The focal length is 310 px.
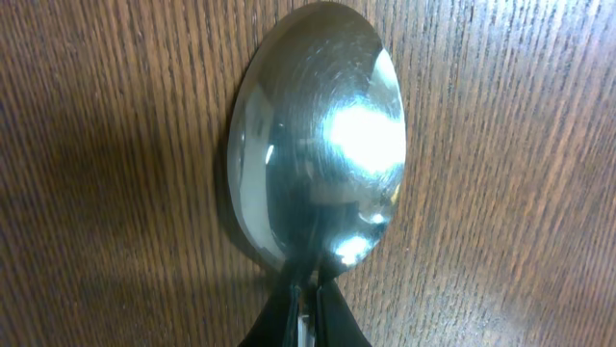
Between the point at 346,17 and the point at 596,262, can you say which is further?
the point at 596,262

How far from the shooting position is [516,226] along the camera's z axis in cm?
9.5

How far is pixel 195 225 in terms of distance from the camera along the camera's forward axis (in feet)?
0.297

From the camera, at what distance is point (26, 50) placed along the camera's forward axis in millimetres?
74

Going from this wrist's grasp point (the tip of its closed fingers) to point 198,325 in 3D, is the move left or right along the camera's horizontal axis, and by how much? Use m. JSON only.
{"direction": "left", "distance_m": 0.035}

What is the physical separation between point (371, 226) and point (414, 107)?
3.4 centimetres

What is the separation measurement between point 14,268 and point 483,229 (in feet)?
0.463

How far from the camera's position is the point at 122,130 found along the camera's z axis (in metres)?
0.081

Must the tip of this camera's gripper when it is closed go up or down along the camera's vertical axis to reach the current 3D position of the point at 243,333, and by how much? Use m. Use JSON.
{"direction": "down", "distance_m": 0.019}

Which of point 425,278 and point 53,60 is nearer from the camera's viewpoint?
point 53,60

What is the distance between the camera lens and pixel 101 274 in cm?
9.4

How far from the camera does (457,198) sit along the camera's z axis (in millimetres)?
91

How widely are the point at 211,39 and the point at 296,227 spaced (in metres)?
0.053

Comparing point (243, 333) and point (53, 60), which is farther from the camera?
point (243, 333)

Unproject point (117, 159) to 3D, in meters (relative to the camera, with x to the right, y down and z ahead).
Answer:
(-0.050, -0.003, 0.083)

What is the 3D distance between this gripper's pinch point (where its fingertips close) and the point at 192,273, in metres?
0.034

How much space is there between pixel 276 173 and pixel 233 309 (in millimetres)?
51

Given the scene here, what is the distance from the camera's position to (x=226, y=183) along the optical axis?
0.087 m

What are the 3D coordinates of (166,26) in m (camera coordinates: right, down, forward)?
(-0.033, -0.035, 0.074)

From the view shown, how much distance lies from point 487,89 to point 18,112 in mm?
121

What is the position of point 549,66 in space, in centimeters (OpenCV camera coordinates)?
(6.3, -2.7, 8.0)

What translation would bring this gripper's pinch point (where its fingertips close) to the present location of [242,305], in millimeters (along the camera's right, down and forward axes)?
(-20, 8, 5)

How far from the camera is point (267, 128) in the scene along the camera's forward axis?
0.078 metres

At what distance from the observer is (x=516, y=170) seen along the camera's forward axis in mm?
89

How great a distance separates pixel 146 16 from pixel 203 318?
0.089 metres
